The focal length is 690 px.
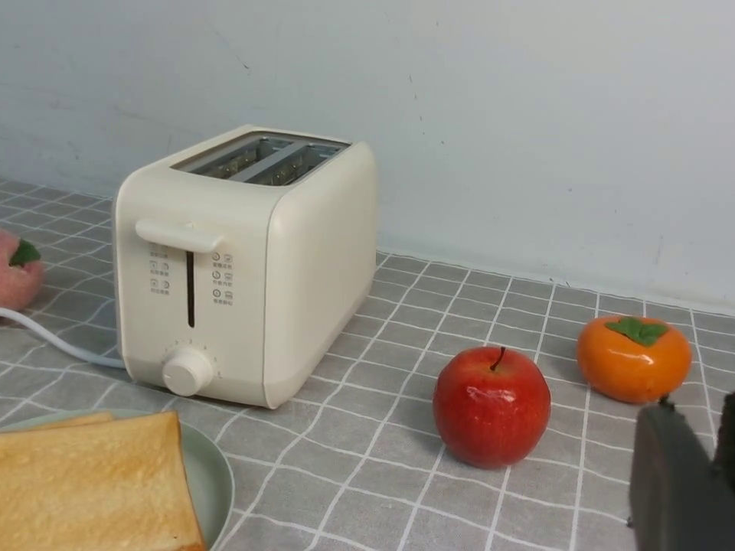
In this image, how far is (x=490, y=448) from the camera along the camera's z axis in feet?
1.488

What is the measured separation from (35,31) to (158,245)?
0.610 m

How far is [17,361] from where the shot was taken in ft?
1.895

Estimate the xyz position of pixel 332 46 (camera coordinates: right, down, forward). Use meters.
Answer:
(-0.039, -0.260, 0.799)

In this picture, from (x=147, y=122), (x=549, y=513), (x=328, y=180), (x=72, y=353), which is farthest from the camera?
(x=147, y=122)

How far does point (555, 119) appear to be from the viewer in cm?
74.0

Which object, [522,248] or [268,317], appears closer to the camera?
[268,317]

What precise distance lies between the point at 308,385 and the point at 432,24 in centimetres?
42.1

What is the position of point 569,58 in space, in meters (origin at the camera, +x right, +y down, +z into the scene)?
(0.210, -0.226, 0.713)

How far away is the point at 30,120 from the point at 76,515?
778mm

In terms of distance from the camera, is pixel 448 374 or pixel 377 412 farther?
pixel 377 412

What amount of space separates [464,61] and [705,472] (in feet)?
2.352

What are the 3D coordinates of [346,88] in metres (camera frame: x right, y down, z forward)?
(-0.024, -0.216, 0.813)

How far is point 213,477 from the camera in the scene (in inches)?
17.65

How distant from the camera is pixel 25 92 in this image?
970 mm

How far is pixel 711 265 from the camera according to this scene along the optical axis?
2.407 feet

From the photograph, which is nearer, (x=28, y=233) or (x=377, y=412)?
(x=377, y=412)

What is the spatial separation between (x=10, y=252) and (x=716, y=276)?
0.695 meters

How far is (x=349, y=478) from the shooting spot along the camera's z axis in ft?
1.513

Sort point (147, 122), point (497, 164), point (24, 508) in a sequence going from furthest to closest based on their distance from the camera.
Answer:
point (147, 122) → point (497, 164) → point (24, 508)

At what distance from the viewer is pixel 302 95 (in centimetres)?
83.4

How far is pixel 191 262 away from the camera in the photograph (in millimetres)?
470

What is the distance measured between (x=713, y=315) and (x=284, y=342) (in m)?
0.493
